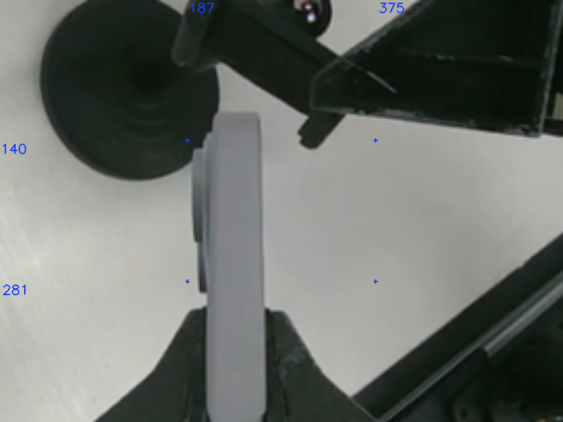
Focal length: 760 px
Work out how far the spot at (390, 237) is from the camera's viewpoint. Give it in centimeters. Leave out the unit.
57.2

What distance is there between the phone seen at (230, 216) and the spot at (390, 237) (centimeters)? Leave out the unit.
46.7

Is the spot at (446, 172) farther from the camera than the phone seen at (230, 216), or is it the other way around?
spot at (446, 172)

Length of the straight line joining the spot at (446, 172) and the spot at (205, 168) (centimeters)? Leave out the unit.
50.7

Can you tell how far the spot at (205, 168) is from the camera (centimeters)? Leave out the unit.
12.5

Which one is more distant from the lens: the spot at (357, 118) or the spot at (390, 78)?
spot at (357, 118)

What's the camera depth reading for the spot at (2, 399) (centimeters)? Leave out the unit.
40.2

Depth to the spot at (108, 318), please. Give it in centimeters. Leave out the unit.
44.1

